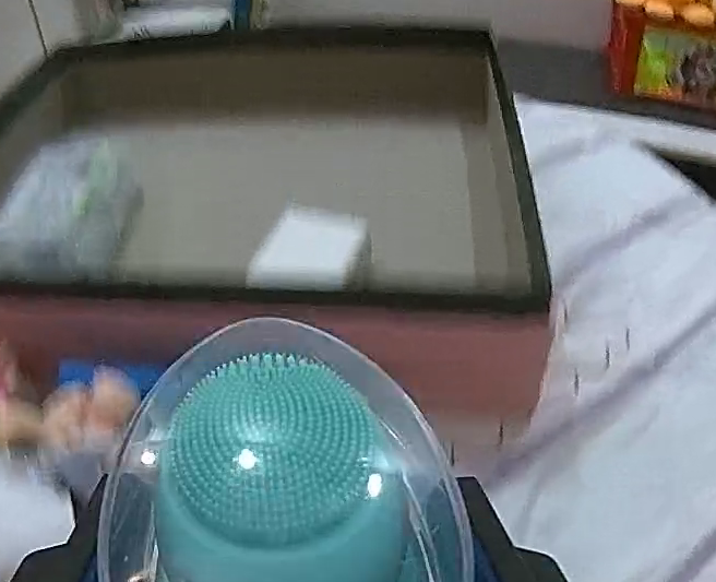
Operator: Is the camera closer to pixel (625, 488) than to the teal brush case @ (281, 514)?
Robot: no
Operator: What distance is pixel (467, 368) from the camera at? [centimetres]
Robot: 22.1 centimetres
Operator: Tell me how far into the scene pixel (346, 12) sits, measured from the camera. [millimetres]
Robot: 1321 millimetres
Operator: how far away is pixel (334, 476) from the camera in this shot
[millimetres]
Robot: 97 millimetres
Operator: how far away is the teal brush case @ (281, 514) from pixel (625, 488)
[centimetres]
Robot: 16.1 centimetres
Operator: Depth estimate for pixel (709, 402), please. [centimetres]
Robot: 23.5 centimetres
